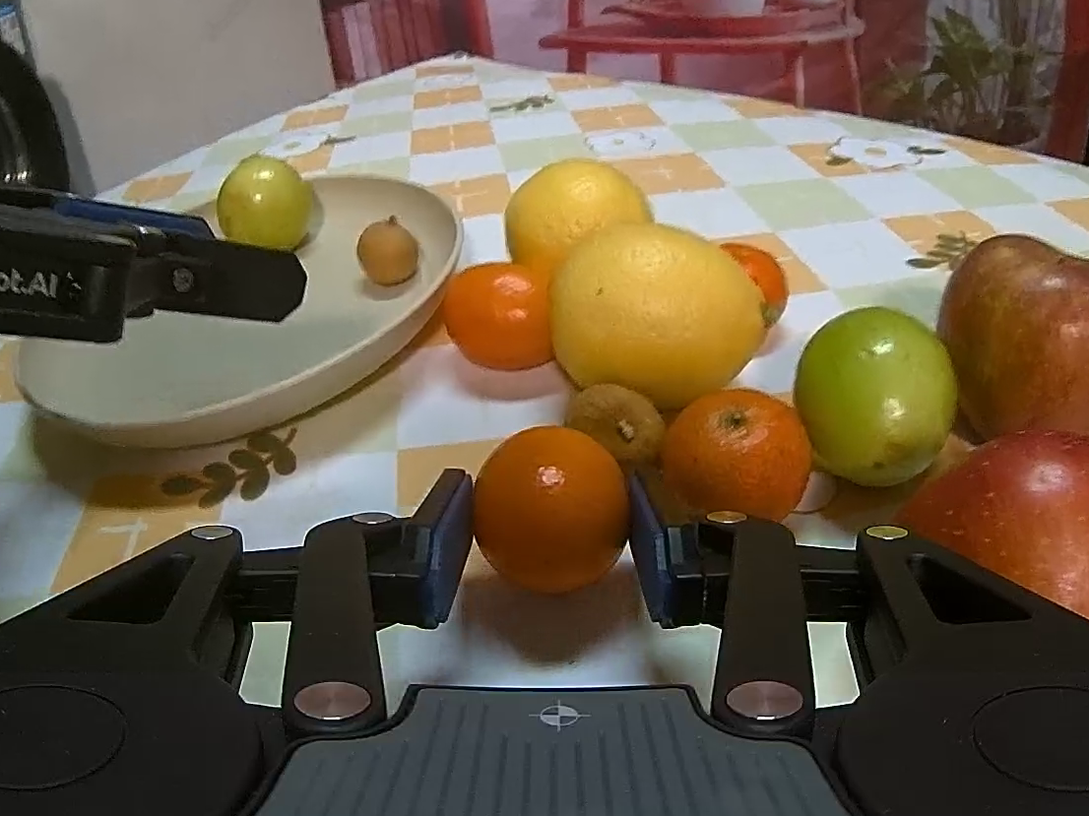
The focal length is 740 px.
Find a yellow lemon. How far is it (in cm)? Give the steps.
Pixel: (652, 311)
Opposite edges: (551, 286), (760, 344)
Size in pixels = √((760 − 551)² + (344 − 286)²) = 217 px
True size ≈ 6.3 cm
Depth = focal length × true size ÷ size in pixels = 740 × 6.3 ÷ 217 = 21.5 cm
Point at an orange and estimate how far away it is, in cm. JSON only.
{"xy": [547, 493], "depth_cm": 13.1}
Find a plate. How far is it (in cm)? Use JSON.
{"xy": [187, 378], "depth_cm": 25.9}
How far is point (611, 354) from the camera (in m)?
0.201
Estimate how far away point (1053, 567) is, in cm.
9.5
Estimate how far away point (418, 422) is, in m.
0.233
